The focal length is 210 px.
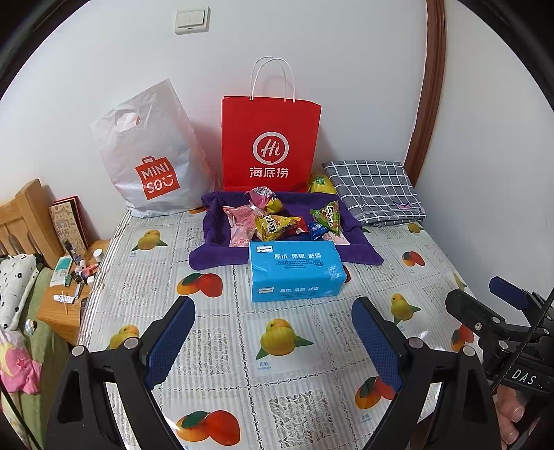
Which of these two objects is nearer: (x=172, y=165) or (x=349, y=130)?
(x=172, y=165)

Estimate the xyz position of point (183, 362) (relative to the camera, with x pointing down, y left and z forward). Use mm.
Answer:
(173, 127, 246)

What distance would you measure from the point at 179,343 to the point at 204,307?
25.1 cm

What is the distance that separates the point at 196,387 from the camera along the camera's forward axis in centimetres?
22.3

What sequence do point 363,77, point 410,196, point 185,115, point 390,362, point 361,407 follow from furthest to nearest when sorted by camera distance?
point 410,196 > point 363,77 > point 185,115 > point 361,407 > point 390,362

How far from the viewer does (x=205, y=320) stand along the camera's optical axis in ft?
0.999

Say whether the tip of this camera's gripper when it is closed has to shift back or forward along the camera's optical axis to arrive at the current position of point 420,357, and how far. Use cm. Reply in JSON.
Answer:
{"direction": "back", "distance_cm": 7.2}

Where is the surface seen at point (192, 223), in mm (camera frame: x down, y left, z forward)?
(-41, 188, 471)

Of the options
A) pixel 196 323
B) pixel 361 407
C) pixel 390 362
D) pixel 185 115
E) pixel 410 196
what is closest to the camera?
pixel 390 362

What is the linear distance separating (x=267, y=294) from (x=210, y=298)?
0.096 meters

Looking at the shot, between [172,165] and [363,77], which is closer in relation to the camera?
[172,165]

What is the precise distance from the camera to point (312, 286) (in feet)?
1.087

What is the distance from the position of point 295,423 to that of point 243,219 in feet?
1.265

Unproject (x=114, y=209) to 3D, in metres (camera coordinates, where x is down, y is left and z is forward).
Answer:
(-0.110, 0.556, 0.587)

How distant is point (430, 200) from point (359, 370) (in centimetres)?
70.0

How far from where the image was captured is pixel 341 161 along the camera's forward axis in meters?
0.605

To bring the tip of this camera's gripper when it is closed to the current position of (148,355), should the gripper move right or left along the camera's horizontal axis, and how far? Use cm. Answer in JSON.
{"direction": "left", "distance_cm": 4.7}

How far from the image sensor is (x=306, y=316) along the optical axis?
0.328m

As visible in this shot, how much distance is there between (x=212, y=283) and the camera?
357 mm

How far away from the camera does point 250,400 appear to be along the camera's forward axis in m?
0.220

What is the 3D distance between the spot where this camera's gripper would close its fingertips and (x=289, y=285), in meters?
0.197

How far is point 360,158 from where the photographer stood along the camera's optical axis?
0.662 meters

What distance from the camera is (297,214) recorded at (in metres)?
0.531

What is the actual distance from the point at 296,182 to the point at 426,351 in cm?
51.7

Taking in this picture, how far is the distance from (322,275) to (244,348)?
0.162 m

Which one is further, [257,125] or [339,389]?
[257,125]

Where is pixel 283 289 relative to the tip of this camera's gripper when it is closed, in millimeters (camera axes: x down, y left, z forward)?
(41, -15, 195)
